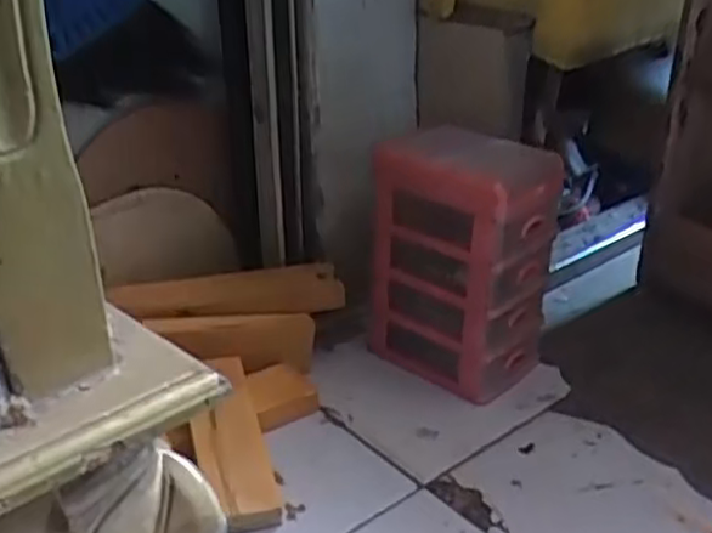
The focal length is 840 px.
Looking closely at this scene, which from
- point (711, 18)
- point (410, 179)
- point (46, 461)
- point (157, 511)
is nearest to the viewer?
point (46, 461)

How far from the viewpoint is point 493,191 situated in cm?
86.0

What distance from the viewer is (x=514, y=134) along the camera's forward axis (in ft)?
3.696

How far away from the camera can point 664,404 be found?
3.153 feet

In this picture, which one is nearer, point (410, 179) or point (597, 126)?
point (410, 179)

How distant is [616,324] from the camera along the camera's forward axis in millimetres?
1137

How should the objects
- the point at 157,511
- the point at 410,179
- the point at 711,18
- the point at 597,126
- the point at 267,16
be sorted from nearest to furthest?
the point at 157,511 → the point at 267,16 → the point at 410,179 → the point at 711,18 → the point at 597,126

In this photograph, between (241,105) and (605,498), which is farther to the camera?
(241,105)

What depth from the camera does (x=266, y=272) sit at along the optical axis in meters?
1.028

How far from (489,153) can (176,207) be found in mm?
388

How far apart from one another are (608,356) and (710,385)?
0.127m

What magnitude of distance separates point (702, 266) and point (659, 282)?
6.1cm

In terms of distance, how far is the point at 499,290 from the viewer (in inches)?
36.07

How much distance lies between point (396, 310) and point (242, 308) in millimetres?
186

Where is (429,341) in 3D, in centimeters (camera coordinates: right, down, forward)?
(8.8, 9.0, 100.4)

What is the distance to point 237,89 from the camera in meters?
0.924

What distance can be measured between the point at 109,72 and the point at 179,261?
0.909ft

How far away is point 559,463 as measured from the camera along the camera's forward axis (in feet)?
2.888

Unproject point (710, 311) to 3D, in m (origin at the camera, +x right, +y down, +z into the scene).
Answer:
(0.449, 0.057, 1.075)

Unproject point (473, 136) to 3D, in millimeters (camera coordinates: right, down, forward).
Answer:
(145, -161, 1045)

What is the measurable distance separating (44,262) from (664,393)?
2.698 feet

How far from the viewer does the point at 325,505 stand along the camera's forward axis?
0.825 meters

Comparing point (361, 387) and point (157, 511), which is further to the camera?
point (361, 387)
